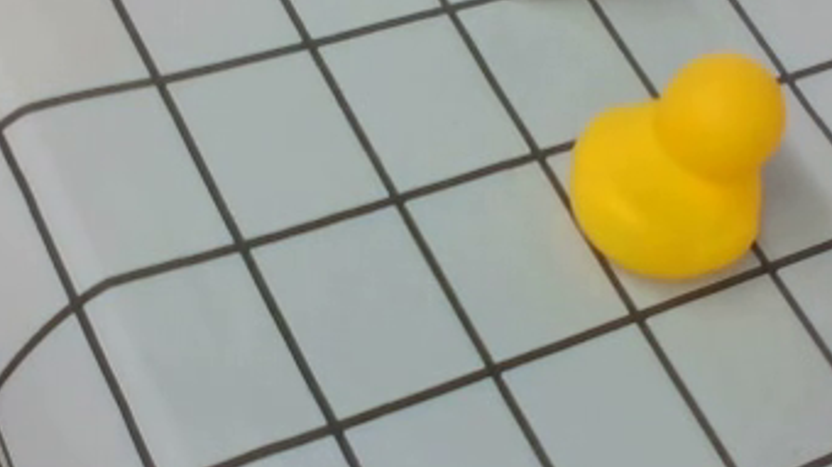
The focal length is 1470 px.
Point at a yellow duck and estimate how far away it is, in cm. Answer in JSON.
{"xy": [664, 177], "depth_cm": 35.4}
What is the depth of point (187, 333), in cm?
33.4
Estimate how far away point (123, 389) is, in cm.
32.6
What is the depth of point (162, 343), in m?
0.332
